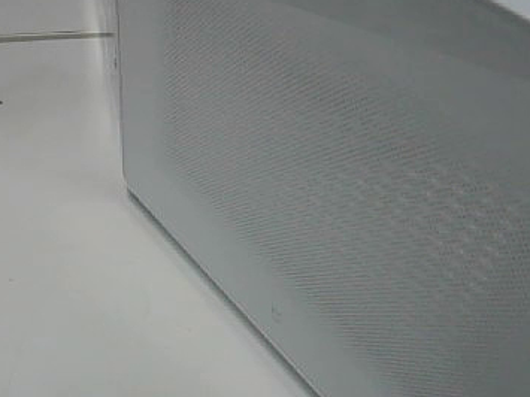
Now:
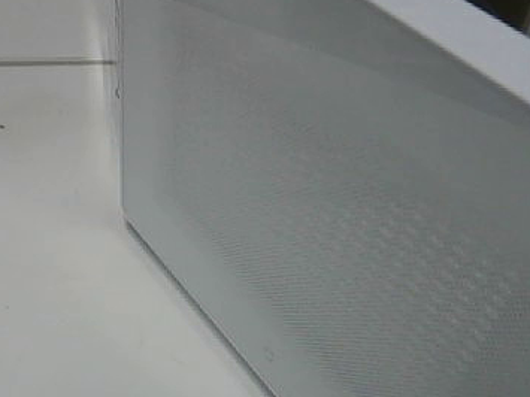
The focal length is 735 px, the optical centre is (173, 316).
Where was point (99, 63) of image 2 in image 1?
[96, 36]
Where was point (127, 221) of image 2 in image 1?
[130, 191]
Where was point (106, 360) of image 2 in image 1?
[111, 328]
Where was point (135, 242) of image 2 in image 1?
[137, 211]
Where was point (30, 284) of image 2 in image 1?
[33, 256]
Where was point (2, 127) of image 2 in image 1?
[0, 103]
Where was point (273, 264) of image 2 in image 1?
[275, 222]
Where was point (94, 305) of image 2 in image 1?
[98, 275]
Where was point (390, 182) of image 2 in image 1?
[388, 125]
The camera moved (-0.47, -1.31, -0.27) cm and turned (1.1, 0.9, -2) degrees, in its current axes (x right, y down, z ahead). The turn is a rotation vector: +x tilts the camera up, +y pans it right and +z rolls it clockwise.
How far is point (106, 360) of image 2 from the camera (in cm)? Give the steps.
In image 1: (111, 328)
Lens distortion: small
With the camera's turn undone = (111, 328) rotated by (-1.1, -0.9, 2) degrees = (99, 340)
Disparity in y = 340 − 360 = -20 px
Pixels from centre = 340 − 316 = 24 px
Depth = (focal length × move down − pixels from centre × move ahead) / disparity = (735 × (-1.31) − 24 × (-0.27)) / (-20) = (-962.85 − (-6.48)) / (-20) = -956.37 / (-20) = 47.8 cm
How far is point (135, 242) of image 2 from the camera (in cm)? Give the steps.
In image 1: (137, 211)
Lens distortion: small
With the camera's turn undone = (137, 211) rotated by (-1.1, -0.9, 2) degrees = (129, 224)
Disparity in y = 224 − 242 = -18 px
Pixels from centre = 224 − 316 = -92 px
Depth = (focal length × move down − pixels from centre × move ahead) / disparity = (735 × (-1.31) − (-92) × (-0.27)) / (-18) = (-962.85 − 24.84) / (-18) = -987.69 / (-18) = 54.9 cm
